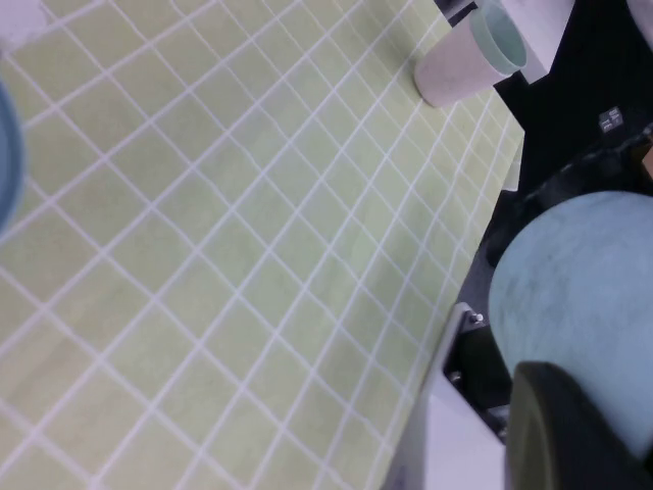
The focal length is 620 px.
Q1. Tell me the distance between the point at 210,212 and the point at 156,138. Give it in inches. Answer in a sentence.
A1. A string stretched from the point at 210,212 to the point at 156,138 would measure 2.2 inches.

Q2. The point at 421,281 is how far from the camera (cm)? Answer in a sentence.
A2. In this image, the depth of the point at 421,281 is roughly 53.9 centimeters.

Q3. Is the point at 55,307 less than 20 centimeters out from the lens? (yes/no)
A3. No.

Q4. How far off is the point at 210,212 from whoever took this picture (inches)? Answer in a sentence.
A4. From the lens, the point at 210,212 is about 15.8 inches away.

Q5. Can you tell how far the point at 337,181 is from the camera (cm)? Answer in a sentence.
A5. Looking through the camera, the point at 337,181 is about 50.0 centimeters away.

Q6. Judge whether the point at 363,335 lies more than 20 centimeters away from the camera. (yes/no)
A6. Yes.

